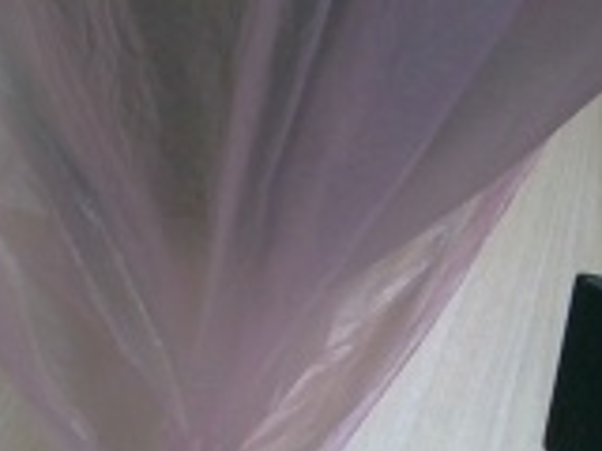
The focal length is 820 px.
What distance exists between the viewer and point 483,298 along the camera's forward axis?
0.267 m

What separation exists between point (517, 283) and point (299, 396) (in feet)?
0.279

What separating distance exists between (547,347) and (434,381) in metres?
0.040

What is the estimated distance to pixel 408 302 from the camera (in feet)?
0.848

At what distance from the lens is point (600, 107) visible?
1.081 ft

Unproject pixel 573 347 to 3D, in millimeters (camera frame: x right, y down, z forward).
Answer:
(31, 14, 102)

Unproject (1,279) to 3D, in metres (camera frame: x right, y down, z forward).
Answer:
(-0.083, 0.015, 0.217)

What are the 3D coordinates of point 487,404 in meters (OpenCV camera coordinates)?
(0.052, 0.052, 0.247)

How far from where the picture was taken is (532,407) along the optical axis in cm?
25.1

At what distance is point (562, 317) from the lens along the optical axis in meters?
0.271

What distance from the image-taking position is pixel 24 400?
0.676ft

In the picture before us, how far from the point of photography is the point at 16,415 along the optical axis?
20.4 centimetres

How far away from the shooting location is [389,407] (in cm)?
23.8

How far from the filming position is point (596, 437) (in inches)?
3.85

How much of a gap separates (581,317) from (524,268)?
0.594 feet
